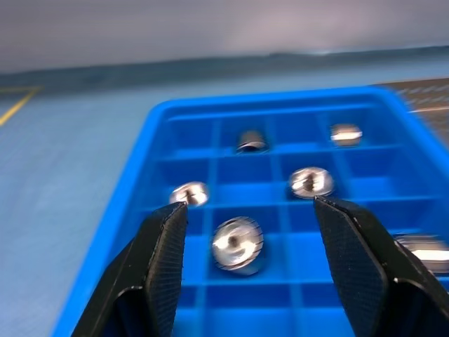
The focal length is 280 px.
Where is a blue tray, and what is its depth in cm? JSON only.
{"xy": [395, 175], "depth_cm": 23.4}
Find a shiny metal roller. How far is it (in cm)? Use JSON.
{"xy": [237, 243], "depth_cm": 19.0}
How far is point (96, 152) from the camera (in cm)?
33.8
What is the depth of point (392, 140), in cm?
23.6
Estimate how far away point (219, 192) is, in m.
0.254
